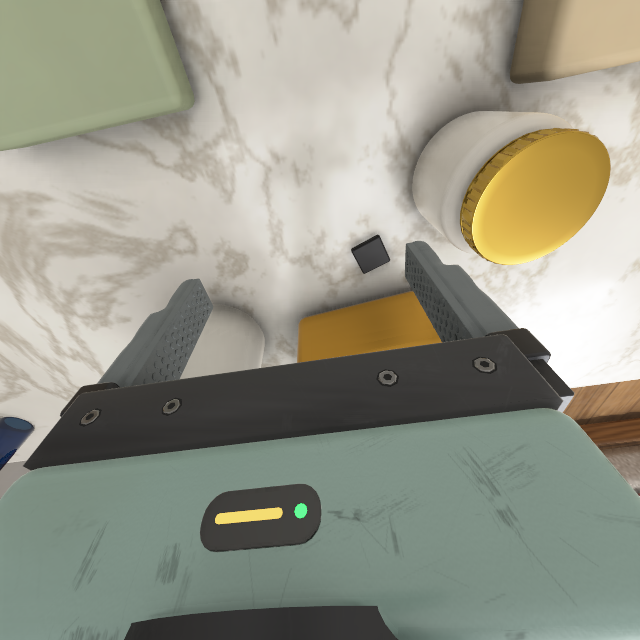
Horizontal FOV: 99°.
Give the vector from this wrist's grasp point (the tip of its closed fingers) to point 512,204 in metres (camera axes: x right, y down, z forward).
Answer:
(0.131, -0.049, 0.022)

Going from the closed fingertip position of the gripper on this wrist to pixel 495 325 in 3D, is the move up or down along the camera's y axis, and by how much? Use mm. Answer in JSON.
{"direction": "down", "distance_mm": 26}

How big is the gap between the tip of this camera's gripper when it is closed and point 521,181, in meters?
0.14

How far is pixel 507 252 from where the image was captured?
0.19 m

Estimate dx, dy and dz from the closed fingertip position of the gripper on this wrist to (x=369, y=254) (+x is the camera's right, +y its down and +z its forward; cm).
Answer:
(6.4, -4.8, 14.9)

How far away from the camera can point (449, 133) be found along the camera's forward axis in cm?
21.5

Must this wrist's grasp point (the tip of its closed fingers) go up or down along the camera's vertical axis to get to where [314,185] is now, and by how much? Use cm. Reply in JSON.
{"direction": "up", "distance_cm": 10.6}

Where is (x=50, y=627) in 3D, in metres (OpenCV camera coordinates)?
(-0.036, 0.041, 0.037)

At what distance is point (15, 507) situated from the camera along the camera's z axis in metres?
0.05

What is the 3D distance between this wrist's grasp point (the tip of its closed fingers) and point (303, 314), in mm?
208

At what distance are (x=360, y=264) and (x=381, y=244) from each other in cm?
3.1

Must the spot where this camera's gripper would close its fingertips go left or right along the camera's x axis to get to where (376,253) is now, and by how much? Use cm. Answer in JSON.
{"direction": "right", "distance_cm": 7.1}

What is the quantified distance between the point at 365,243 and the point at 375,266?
30 millimetres

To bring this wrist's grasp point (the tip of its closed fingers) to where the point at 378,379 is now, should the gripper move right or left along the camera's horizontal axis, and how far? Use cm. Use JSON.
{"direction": "right", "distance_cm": 2.2}

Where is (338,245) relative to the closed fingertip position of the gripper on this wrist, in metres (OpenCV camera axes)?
(0.030, -0.058, 0.150)

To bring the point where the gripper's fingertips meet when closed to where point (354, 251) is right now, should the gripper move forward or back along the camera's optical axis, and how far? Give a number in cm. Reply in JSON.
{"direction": "forward", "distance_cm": 14.6}

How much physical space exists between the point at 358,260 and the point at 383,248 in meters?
0.03

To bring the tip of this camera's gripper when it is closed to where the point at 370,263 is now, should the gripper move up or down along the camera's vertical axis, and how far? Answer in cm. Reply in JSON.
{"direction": "up", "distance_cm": 4.0}

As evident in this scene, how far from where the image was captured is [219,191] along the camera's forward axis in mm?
262

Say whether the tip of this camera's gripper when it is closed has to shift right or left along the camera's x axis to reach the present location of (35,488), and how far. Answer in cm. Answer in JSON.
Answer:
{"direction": "left", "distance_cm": 4.6}
